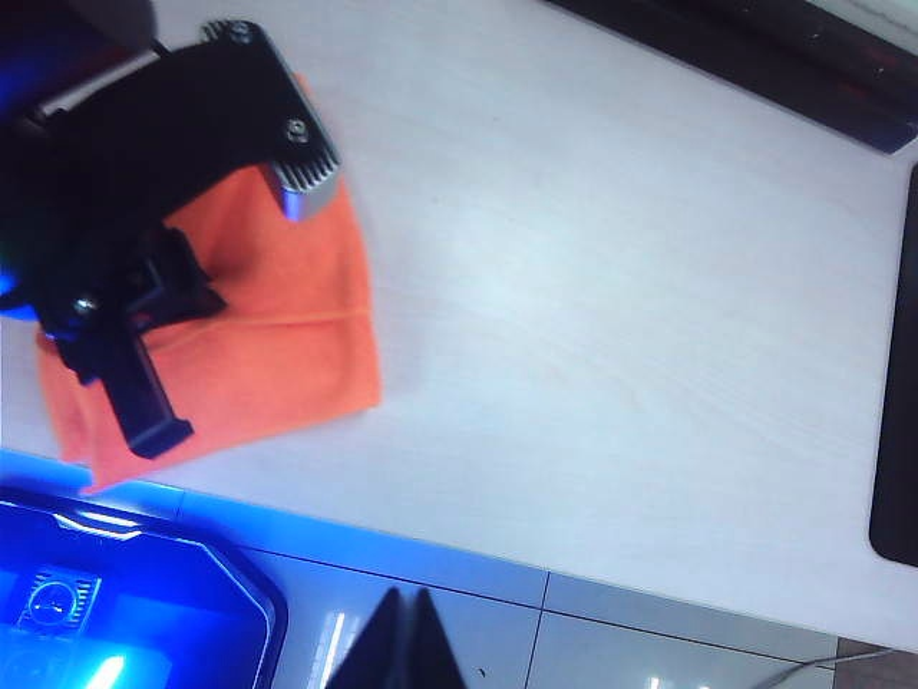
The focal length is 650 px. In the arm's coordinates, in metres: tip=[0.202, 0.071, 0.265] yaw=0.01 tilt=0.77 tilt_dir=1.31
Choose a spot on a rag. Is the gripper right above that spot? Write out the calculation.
Rag: pixel (287, 345)
Where the gripper would land: (334, 501)
Error right in the picture: about -0.028 m
Error up in the picture: about 0.076 m
Picture right, in the arm's axes = (cos(yaw), sin(yaw)) = (cos(0.01), sin(0.01)) = (1.000, 0.010)
Picture up, in the arm's axes = (-sin(yaw), cos(yaw)) = (-0.010, 1.000)
Move = error right * picture right + error up * picture up = -0.028 * (1.000, 0.010) + 0.076 * (-0.010, 1.000) = (-0.029, 0.076) m
Target = tip + move = (0.202, 0.071) + (-0.029, 0.076) = (0.173, 0.147) m
Distance to move = sqrt((-0.029)^2 + 0.076^2) = 0.081 m
Lined up (within 0.02 m)? 0.081 >= 0.02, so no
